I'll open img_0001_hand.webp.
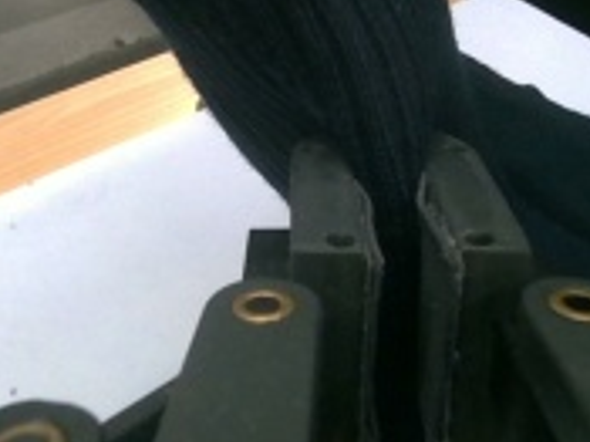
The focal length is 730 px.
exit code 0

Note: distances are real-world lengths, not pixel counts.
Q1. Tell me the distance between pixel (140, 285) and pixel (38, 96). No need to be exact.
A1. 1.18 m

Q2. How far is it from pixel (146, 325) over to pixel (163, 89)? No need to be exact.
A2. 0.21 m

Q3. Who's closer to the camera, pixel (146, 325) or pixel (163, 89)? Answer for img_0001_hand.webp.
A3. Pixel (146, 325)

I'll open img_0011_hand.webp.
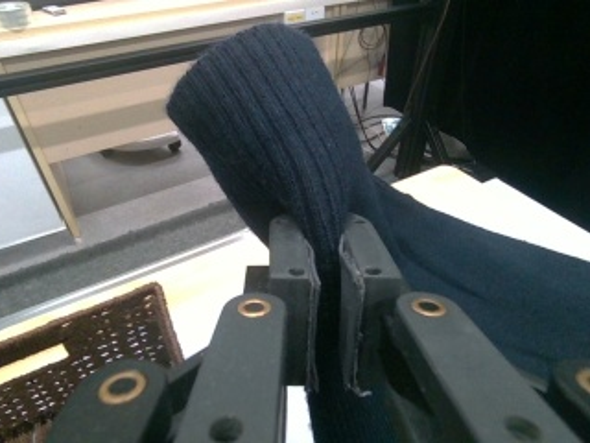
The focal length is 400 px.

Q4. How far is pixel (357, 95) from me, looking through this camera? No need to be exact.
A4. 2.35 m

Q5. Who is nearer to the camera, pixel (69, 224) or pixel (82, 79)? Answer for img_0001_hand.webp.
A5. Pixel (69, 224)

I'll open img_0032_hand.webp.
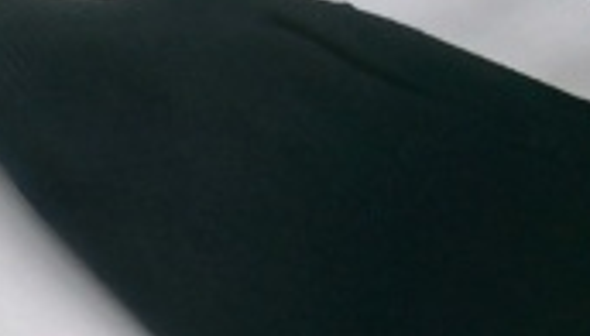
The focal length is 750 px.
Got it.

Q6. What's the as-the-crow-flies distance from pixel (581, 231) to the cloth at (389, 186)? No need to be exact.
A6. 0.07 m

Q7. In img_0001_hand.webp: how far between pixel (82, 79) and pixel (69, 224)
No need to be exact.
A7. 1.17 m

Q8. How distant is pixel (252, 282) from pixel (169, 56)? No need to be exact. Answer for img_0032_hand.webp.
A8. 0.13 m

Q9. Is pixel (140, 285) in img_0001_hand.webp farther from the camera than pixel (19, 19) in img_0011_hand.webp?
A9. Nope

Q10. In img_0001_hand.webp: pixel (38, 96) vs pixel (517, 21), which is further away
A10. Pixel (38, 96)

